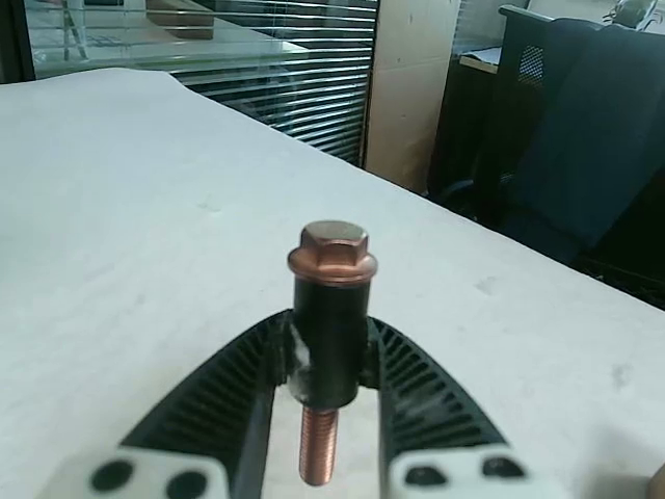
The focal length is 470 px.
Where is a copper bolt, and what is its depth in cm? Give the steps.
Location: (317, 434)
Edge pixels: (301, 445), (335, 448)
Size in pixels = √((335 − 301)² + (448 − 445)²) = 34 px
Physical size ≈ 1.0 cm
Depth = focal length × physical size / size in pixels = 470 × 1.0 / 34 = 13.8 cm
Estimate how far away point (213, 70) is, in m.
0.927
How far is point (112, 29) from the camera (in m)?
0.774
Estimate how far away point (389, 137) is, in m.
1.413
